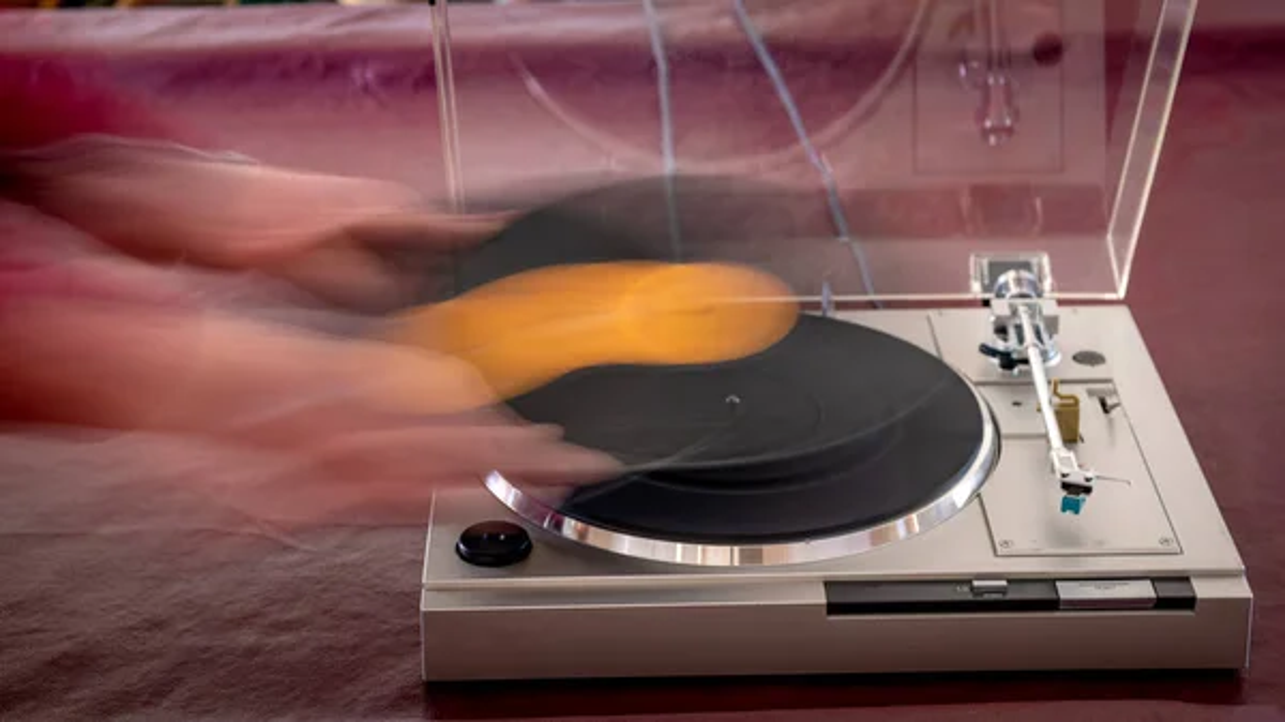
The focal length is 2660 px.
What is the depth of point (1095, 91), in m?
1.75
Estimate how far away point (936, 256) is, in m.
1.74
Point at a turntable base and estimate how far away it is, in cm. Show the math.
Position in the image: (909, 583)
Endpoints: (427, 635), (1217, 506)
Apparent size = √((1217 − 427)² + (635 − 506)²) = 800 px
Physical size ≈ 42.0 cm
Depth = focal length × physical size ÷ apparent size = 2660 × 42.0 ÷ 800 = 139.7 cm
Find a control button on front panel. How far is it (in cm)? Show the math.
Position in the image: (1108, 594)
Endpoints: (1059, 594), (1155, 594)
Apparent size = 1155 − 1059 = 96 px
Physical size ≈ 5.0 cm
Depth = focal length × physical size ÷ apparent size = 2660 × 5.0 ÷ 96 = 138.5 cm
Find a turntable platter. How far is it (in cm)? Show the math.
Position in the image: (748, 425)
Endpoints: (465, 283), (979, 485)
Apparent size = √((979 − 465)² + (485 − 283)²) = 552 px
Physical size ≈ 31.0 cm
Depth = focal length × physical size ÷ apparent size = 2660 × 31.0 ÷ 552 = 149.4 cm
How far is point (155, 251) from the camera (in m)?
1.44
